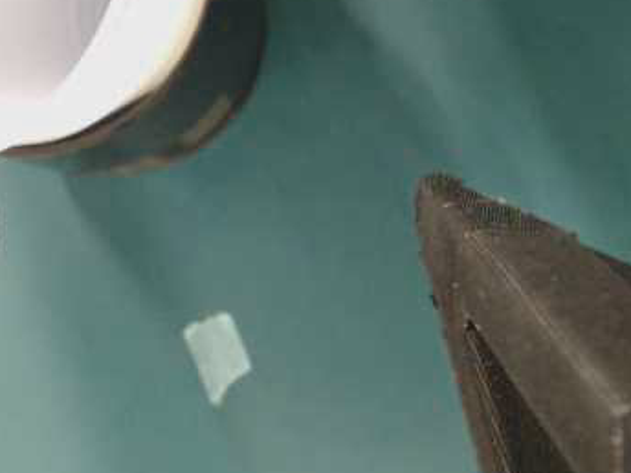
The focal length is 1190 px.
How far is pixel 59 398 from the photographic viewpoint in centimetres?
28.1

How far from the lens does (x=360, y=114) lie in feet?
0.901

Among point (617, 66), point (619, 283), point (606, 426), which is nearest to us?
point (606, 426)

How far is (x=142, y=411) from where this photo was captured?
27.9 centimetres

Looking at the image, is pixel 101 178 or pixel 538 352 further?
pixel 101 178

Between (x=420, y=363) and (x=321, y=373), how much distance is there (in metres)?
0.023

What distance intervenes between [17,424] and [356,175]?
0.101 m

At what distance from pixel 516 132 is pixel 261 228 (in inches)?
2.42

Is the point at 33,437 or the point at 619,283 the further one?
the point at 33,437

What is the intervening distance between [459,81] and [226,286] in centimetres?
7.1

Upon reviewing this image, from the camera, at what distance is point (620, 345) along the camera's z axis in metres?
0.095

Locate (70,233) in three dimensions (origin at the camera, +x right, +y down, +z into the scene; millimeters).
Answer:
(-59, -1, 283)

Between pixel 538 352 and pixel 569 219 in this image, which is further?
pixel 569 219

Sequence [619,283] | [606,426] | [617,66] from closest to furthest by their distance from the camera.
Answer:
[606,426] → [619,283] → [617,66]

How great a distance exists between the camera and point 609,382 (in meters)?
0.089

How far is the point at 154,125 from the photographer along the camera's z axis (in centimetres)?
23.7

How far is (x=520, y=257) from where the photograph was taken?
117 mm

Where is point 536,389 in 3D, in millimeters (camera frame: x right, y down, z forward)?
(19, 13, 104)

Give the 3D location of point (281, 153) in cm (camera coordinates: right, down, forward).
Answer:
(-0.8, -1.9, 27.7)

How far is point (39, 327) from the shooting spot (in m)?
0.283

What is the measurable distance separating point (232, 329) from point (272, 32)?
0.070 meters

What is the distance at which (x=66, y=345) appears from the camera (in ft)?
0.924

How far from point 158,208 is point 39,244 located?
0.101 feet
